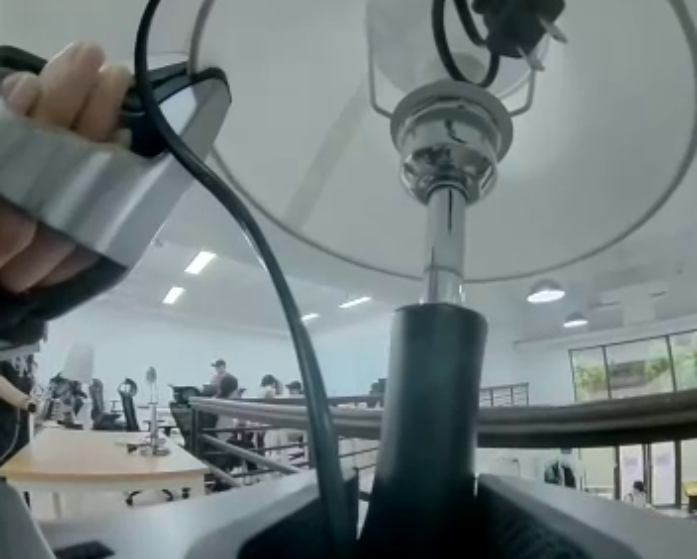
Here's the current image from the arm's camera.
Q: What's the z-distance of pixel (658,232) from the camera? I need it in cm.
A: 297.4 cm.
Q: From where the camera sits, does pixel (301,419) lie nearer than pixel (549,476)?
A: Yes.
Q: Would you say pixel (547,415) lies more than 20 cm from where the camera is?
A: Yes.
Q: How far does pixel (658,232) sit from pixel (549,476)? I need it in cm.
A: 534.6 cm.
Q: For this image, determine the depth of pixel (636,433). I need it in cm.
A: 28.3 cm.
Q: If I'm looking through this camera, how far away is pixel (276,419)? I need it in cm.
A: 104.4 cm.
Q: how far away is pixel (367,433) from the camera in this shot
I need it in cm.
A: 69.9 cm.
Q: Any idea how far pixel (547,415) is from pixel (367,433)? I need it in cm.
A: 44.6 cm.
